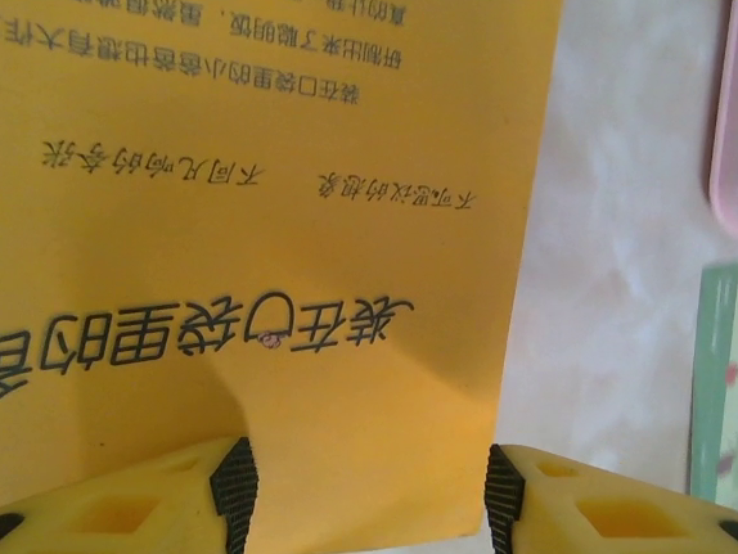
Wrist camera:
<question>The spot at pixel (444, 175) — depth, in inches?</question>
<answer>approximately 3.7 inches</answer>
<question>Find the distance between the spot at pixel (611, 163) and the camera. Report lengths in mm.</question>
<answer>approximately 130 millimetres</answer>
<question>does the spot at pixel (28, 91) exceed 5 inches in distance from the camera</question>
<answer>nope</answer>
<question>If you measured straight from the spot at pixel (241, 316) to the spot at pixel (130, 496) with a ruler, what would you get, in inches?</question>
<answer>approximately 1.2 inches</answer>
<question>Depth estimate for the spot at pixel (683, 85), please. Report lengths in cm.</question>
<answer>approximately 13.4 centimetres</answer>
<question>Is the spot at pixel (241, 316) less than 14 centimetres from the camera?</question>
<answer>yep</answer>
